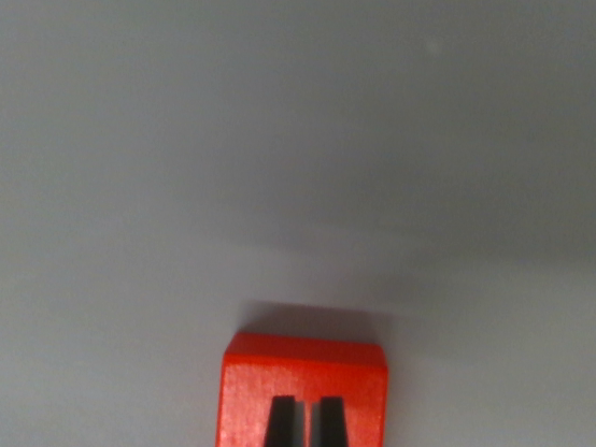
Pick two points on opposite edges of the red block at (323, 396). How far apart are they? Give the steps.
Actual size ≈ 4.3 cm
Edge pixels: (221, 389), (385, 401)
Size in the image = √((385 - 221)² + (401 - 389)²) = 164 px
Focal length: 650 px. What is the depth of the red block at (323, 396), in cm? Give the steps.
Depth = focal length × actual size / size in the image = 650 × 4.3 / 164 = 17.0 cm
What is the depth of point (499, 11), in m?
0.19
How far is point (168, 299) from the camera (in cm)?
19.5
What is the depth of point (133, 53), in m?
0.19
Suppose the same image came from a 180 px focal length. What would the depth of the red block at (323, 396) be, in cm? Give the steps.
Depth = focal length × actual size / size in the image = 180 × 4.3 / 164 = 4.7 cm
